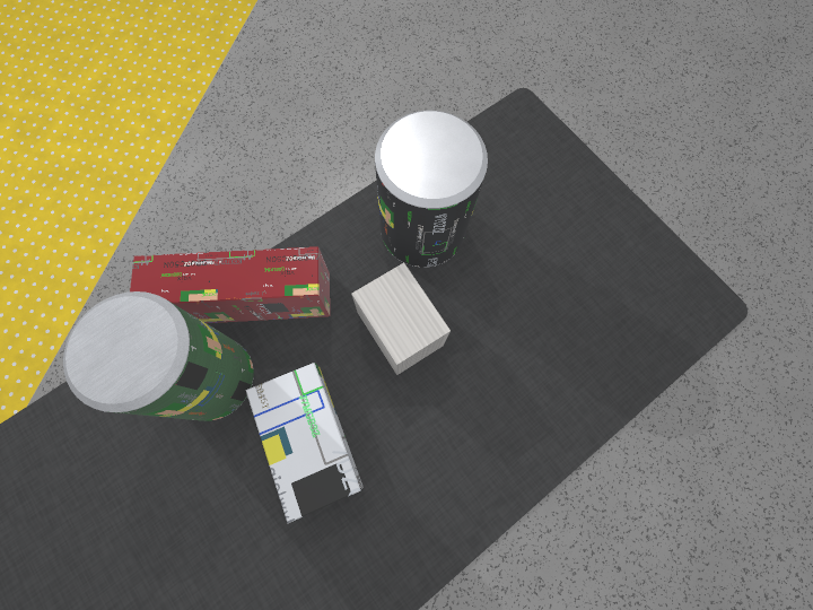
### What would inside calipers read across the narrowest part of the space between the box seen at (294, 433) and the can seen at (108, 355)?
about 4 mm

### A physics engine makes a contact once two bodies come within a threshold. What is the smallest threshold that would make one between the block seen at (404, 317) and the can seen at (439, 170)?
about 18 mm

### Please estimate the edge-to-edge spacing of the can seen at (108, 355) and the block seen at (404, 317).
about 92 mm

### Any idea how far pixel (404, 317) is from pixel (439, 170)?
about 103 mm

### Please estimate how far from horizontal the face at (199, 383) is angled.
about 90 degrees

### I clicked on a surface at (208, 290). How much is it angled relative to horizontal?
about 0 degrees

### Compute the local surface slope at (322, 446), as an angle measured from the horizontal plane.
about 0 degrees

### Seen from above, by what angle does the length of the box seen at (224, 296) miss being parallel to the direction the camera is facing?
about 83 degrees

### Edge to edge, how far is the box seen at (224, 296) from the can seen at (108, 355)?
about 12 mm

